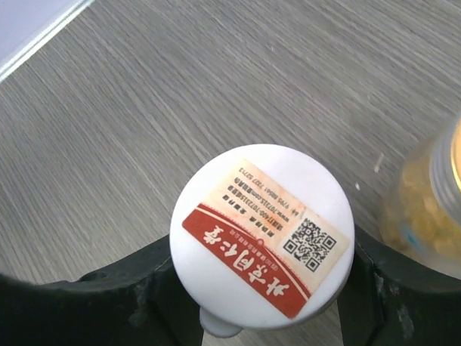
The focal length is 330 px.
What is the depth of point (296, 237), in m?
0.07
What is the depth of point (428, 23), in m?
0.19
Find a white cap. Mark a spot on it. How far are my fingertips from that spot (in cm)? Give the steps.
Where the fingertips would meet: pixel (271, 219), depth ≈ 14.9 cm
White cap: pixel (237, 309), depth ≈ 6.6 cm
Forward = object depth - fingertip depth = 6.6 - 14.9 = -8.3 cm
Right of the fingertips ≈ -0.5 cm
Down from the fingertips ≈ 0.9 cm
Distance = √(forward² + right² + down²) = √((-8.3)² + (-0.5)² + 0.9²) = 8.4 cm
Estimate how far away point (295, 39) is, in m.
0.21
